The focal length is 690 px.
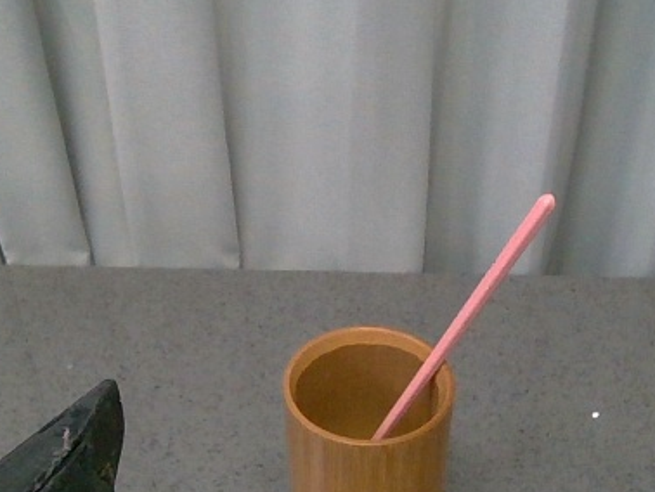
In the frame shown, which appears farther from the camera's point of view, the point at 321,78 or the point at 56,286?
the point at 56,286

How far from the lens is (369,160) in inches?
22.90

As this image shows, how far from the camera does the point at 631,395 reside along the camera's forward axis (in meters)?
0.50

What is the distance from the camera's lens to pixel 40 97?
56.4cm

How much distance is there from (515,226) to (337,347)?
0.32 metres

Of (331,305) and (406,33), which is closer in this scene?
(406,33)

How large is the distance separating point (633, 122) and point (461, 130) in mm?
149

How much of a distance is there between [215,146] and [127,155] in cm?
7.4

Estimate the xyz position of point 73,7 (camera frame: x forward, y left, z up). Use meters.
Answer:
(0.546, 0.201, 0.189)

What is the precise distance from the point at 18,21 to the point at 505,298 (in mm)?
456

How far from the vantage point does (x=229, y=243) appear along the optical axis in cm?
63.7

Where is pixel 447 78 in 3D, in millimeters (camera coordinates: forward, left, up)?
(582, -102, 141)

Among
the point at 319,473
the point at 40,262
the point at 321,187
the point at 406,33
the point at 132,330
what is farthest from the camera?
the point at 40,262

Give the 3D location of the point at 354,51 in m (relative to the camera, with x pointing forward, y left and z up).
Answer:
(0.533, -0.021, 0.151)

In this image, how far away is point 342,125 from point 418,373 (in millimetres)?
288

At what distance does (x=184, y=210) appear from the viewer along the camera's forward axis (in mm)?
612

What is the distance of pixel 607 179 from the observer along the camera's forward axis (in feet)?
2.07

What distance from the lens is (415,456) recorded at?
0.31m

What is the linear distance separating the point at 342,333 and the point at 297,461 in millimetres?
69

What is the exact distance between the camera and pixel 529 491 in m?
0.43

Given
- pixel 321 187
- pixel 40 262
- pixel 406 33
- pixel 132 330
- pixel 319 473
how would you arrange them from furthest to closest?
pixel 40 262 > pixel 321 187 > pixel 132 330 > pixel 406 33 > pixel 319 473

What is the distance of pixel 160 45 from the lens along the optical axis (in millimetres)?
528

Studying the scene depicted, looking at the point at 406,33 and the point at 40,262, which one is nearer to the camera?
the point at 406,33
